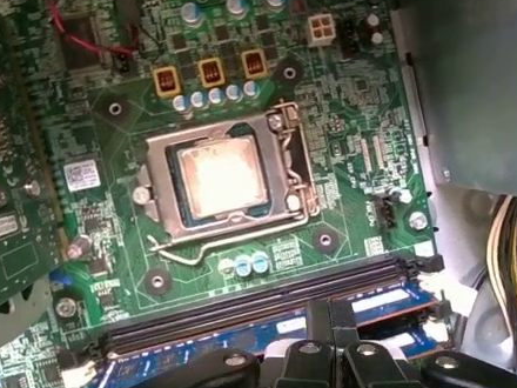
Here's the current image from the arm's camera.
Grasp planning: width of the CPU socket? (Unit: centimetres) Tell me briefly. Close to 5.1 cm.
How long is the CPU socket in reality? (Unit: centimetres) Tell me briefly. It measures roughly 7.3 cm.
Let me check the distance from the CPU socket at x=233, y=179 to the motherboard at x=165, y=132. (Unit: centimetres) Tell me briefly. Around 3.5 cm, point to point.
Estimate the distance between the camera and the CPU socket. (Unit: centimetres) Tell me briefly. I'd estimate 19.5 cm.
